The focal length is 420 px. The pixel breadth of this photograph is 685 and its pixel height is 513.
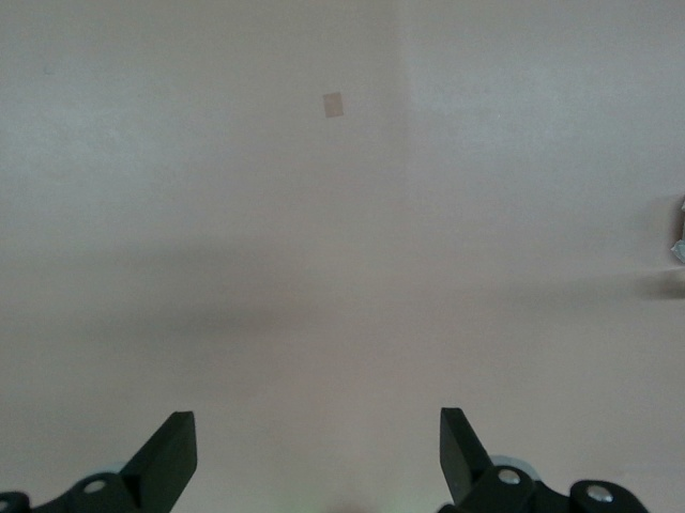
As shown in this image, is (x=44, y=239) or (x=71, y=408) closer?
(x=44, y=239)

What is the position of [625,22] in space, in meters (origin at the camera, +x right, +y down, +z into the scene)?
(0.351, -0.299, 0.517)

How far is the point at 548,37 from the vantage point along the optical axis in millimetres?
521

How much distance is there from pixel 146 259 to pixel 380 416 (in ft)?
1.37

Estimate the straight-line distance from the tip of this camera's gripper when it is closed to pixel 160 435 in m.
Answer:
0.06

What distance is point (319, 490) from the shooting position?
66.5 cm

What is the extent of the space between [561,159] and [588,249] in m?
0.13

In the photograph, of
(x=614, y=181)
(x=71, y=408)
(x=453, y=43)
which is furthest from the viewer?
(x=71, y=408)

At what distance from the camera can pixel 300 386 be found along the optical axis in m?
0.62

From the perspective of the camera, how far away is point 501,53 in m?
0.53

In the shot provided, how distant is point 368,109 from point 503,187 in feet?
0.69

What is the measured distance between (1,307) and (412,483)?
26.71 inches

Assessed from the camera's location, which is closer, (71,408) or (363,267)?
(363,267)

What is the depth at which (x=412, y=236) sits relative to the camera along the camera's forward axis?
576 millimetres

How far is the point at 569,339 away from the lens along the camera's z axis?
0.61 meters

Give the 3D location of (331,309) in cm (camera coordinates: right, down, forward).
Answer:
(-2.1, 7.0, 59.9)

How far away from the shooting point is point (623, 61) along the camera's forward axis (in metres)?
0.53

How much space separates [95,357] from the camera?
61.8 centimetres

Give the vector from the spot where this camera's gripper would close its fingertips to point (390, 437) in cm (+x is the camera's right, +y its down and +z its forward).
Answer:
(7.9, 21.3, 47.9)

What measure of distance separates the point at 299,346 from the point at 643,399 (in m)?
0.53

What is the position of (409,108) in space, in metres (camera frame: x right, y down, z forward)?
(0.083, -0.200, 0.540)

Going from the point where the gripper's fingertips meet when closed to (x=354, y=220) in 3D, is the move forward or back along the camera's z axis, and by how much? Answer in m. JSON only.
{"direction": "forward", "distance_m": 0.408}

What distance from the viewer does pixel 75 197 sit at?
56.7cm

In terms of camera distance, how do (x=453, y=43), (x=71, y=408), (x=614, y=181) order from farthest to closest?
(x=71, y=408) → (x=614, y=181) → (x=453, y=43)

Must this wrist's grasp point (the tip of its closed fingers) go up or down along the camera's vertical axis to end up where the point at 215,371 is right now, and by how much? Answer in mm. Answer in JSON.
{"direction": "down", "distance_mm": 104}

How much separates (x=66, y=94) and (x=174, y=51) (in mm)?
155
